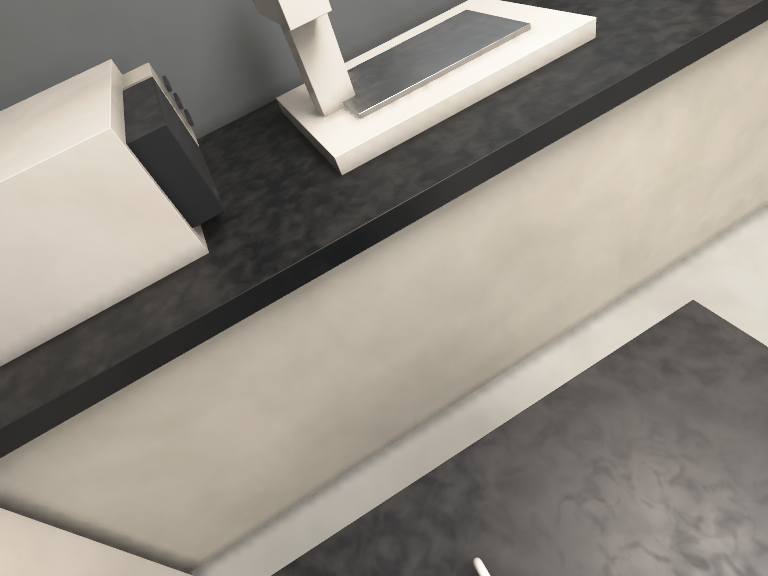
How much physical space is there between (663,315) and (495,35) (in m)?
1.10

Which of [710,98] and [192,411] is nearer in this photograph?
[192,411]

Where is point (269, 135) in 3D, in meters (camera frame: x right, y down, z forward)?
(-0.342, -0.456, 1.332)

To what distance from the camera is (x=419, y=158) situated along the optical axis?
100.4cm

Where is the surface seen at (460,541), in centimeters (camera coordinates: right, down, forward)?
(10.5, 34.6, 60.9)

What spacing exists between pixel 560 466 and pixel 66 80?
146.3 cm

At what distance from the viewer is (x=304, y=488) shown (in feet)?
4.80

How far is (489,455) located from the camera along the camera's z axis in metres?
0.67

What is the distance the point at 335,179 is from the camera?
1.05 metres

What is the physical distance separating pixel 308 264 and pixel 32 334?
59.8 cm

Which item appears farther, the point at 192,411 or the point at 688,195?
the point at 688,195

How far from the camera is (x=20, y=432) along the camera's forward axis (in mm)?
829

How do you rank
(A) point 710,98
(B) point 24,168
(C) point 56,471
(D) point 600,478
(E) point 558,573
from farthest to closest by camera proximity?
1. (A) point 710,98
2. (C) point 56,471
3. (B) point 24,168
4. (D) point 600,478
5. (E) point 558,573

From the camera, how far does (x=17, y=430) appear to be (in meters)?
0.82

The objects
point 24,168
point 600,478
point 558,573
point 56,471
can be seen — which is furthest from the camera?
point 56,471

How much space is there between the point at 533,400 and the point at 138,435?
1.17 meters

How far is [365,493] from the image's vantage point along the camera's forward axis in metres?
1.46

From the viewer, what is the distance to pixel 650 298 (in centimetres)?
163.0

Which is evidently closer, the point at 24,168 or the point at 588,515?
the point at 588,515

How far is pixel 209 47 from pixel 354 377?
3.555 ft

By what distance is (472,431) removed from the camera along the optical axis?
58.76 inches

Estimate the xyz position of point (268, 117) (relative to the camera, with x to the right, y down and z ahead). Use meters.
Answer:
(-0.370, -0.547, 1.429)

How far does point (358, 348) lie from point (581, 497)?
2.239ft
